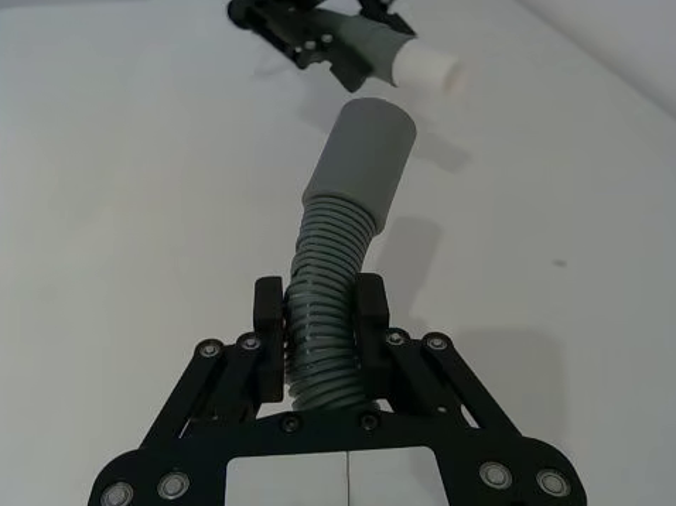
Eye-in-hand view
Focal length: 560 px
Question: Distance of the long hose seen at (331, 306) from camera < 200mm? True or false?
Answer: True

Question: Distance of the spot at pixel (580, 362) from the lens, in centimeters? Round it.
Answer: Its depth is about 28cm.

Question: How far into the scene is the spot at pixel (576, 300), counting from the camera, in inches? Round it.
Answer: It's about 12in away.

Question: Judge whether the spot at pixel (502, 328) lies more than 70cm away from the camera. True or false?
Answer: False

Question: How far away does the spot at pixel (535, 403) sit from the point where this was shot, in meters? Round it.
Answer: I'd say 0.27m.

